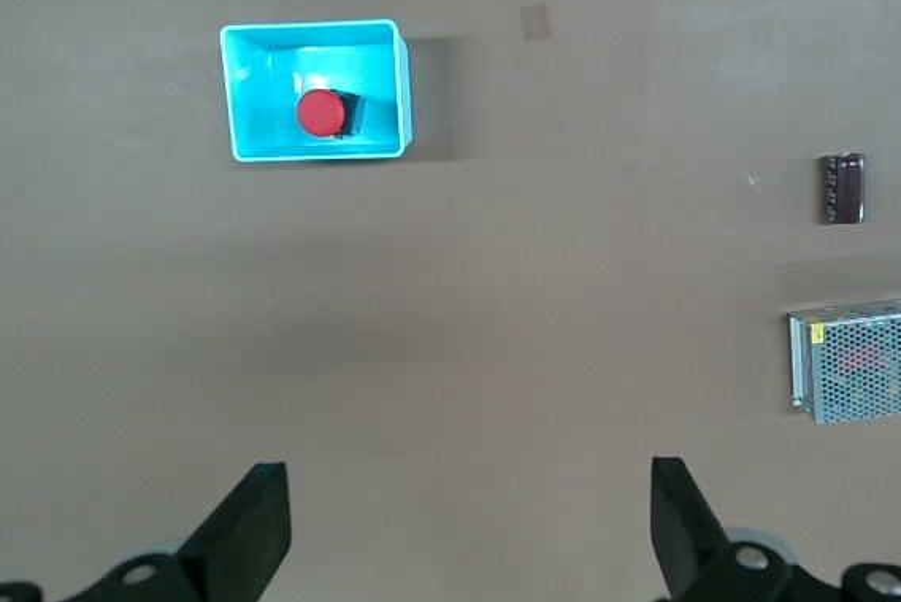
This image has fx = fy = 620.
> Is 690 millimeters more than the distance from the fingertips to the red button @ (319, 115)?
Yes.
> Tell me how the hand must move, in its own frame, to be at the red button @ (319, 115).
145 millimeters left, 134 millimeters up, 341 millimeters forward.
